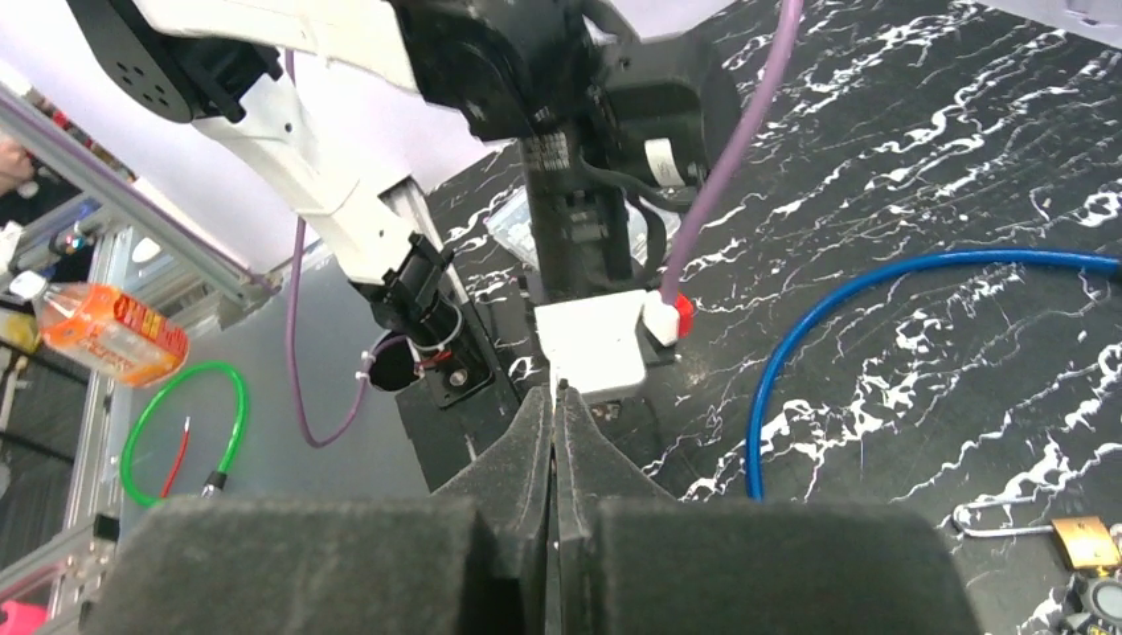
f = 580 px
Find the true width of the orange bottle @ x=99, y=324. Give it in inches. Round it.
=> 4 inches wide.
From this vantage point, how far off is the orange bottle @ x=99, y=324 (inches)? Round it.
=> Close to 28 inches.
